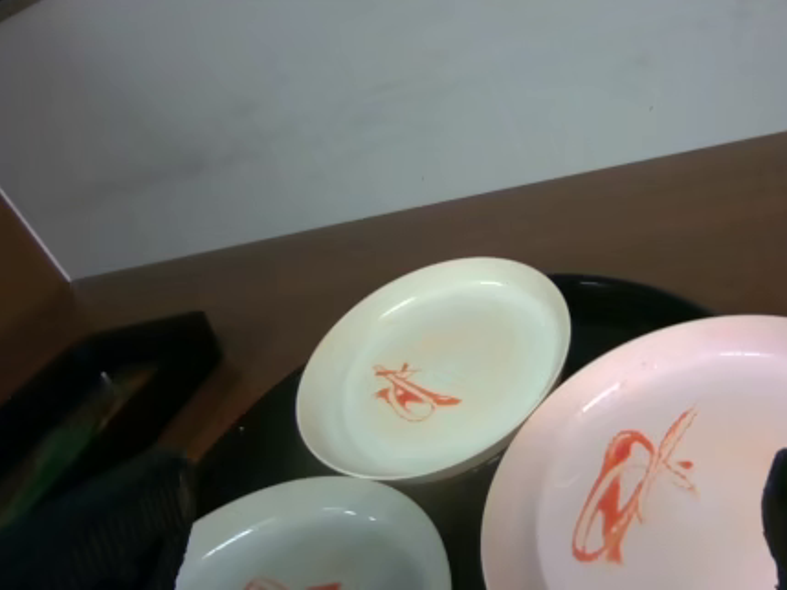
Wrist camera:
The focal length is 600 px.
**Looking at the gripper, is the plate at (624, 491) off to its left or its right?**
right

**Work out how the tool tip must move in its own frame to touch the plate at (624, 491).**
right: 6.7 cm, down: 13.7 cm and forward: 12.9 cm

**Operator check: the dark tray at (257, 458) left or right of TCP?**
left

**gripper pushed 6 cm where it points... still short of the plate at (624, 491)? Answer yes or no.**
yes

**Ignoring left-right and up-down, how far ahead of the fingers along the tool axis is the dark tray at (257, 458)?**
about 23.7 cm

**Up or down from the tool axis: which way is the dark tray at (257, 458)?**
down

